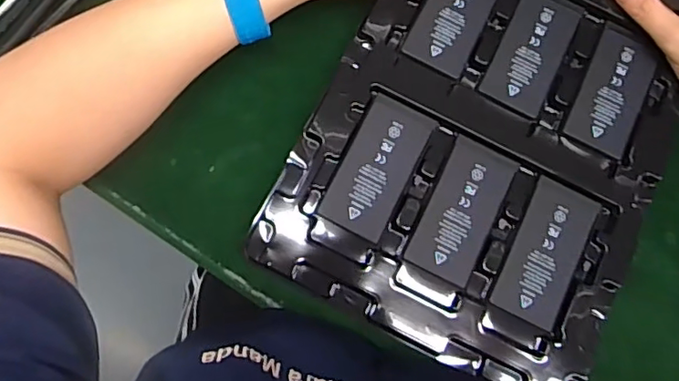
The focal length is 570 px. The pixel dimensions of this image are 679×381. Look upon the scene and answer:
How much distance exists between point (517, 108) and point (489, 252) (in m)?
0.10

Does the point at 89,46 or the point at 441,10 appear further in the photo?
the point at 441,10

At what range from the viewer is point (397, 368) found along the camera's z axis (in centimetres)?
32.1

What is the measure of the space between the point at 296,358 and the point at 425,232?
0.11m

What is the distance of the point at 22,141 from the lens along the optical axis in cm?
30.5

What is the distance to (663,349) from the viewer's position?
369 mm

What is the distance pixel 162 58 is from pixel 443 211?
0.19 meters

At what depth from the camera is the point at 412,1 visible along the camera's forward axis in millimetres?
372

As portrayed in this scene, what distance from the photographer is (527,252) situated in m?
0.36

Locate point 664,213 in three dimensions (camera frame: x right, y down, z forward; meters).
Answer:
(0.218, 0.015, 0.379)

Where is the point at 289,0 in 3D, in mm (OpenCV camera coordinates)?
(-30, -114, 335)

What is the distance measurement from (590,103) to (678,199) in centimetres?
8.7

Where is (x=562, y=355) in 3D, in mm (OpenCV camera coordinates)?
(135, 99, 352)

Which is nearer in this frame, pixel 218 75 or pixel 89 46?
pixel 89 46

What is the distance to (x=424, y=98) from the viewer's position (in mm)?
370

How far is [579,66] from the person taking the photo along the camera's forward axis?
0.38 metres

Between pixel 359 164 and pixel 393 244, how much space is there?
5.4 cm

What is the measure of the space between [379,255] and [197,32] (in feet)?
0.56

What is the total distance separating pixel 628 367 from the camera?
367 millimetres

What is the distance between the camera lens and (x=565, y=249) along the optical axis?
1.188 feet
